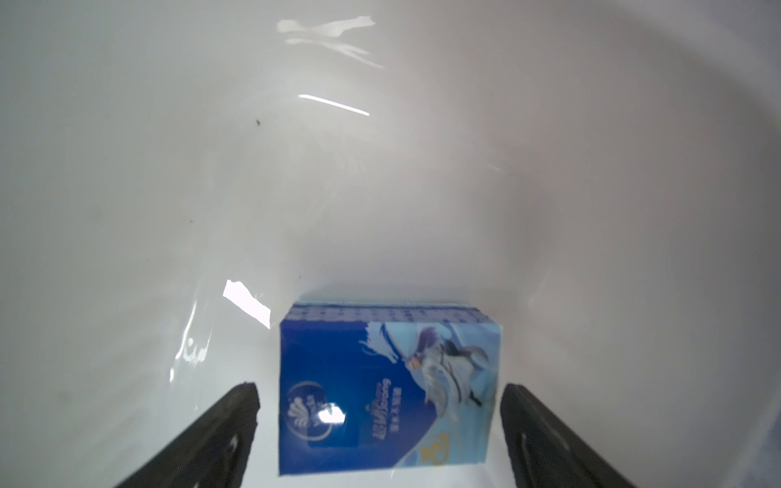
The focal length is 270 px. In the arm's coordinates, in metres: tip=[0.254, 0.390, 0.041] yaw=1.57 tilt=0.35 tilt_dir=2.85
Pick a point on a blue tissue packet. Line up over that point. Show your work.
Blue tissue packet: pixel (389, 381)
Going straight down, the gripper lands at: (382, 400)
Offset right in the image ≈ 0.003 m
Offset up in the image ≈ 0.007 m
Image right, in the arm's axes = (cos(yaw), sin(yaw)) = (cos(1.57), sin(1.57)) = (0.001, 1.000)
Image up, in the arm's axes = (-sin(yaw), cos(yaw)) = (-1.000, 0.001)
Move = offset right * image right + offset up * image up = 0.003 * (0.001, 1.000) + 0.007 * (-1.000, 0.001) = (-0.007, 0.003) m
Goal = tip + move = (0.254, 0.390) + (-0.007, 0.003) = (0.247, 0.393) m
Distance to move = sqrt((-0.007)^2 + 0.003^2) = 0.008 m
Already lined up (within 0.02 m)? 0.008 < 0.02, so yes
